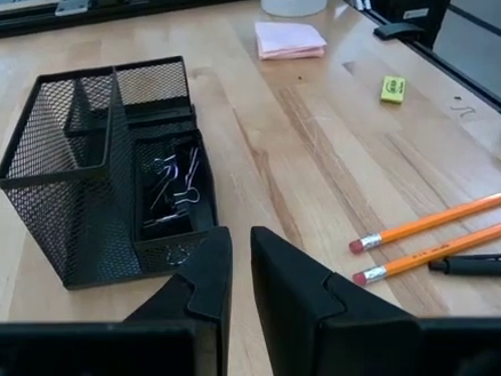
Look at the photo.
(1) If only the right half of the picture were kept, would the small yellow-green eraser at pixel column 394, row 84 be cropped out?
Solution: no
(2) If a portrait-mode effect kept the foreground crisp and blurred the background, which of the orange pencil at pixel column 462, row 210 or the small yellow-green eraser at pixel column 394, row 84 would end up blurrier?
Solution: the small yellow-green eraser
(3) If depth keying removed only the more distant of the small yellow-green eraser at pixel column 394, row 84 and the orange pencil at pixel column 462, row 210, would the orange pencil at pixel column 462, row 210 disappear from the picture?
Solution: no
